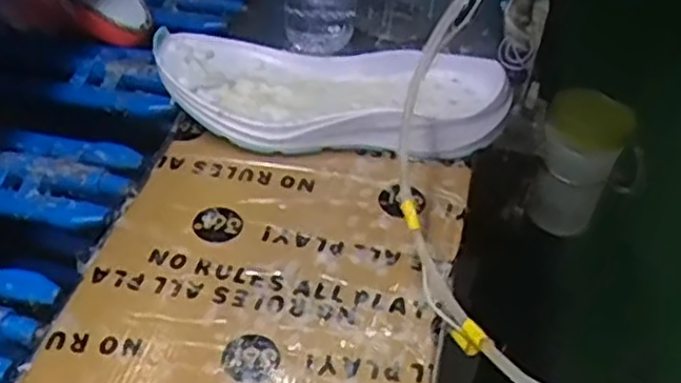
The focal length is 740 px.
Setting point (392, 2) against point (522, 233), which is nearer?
point (392, 2)

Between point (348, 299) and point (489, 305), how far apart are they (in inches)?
15.76

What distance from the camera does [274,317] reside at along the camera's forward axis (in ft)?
1.539

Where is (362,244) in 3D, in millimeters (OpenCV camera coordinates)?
(15, 37, 517)

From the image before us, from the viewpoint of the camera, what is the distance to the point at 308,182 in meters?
0.559

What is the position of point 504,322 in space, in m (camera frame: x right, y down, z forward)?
(0.188, 0.150, 0.851)

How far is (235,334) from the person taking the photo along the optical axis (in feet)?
1.501

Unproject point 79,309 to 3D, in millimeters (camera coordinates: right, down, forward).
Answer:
(-163, 74, 464)

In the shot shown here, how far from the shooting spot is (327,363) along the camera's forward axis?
445 mm

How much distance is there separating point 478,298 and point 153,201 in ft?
1.427

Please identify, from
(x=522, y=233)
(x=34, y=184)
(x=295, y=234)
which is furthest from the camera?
(x=522, y=233)

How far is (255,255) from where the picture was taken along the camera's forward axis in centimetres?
50.1

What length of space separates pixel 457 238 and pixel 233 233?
0.518ft

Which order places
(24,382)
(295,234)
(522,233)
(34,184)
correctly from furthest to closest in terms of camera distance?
1. (522,233)
2. (34,184)
3. (295,234)
4. (24,382)

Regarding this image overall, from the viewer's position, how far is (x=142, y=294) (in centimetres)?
47.4

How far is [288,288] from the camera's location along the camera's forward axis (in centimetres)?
48.5

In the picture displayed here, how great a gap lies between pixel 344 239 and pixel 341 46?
0.777ft

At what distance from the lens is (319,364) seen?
17.46 inches

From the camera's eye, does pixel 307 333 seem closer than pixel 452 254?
Yes

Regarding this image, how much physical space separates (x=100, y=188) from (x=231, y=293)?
18.3cm

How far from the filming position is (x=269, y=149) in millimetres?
569

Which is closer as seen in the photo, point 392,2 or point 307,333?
point 307,333

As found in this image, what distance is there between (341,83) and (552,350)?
450mm
